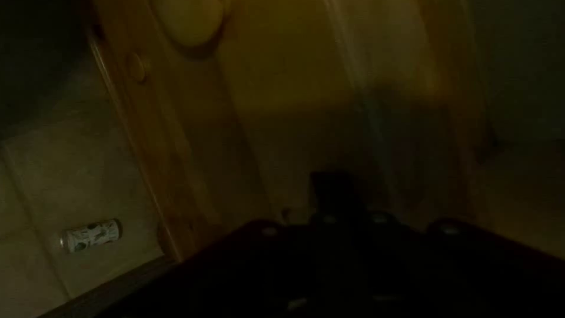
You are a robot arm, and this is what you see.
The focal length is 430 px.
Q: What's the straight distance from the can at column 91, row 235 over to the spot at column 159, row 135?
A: Estimated: 24.3 centimeters.
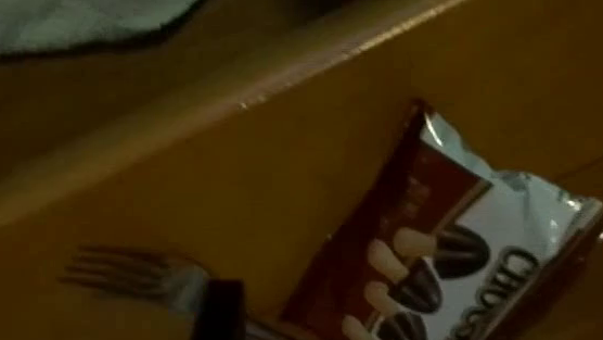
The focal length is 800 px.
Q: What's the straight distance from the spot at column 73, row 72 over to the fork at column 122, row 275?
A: Estimated: 25.6 centimeters.
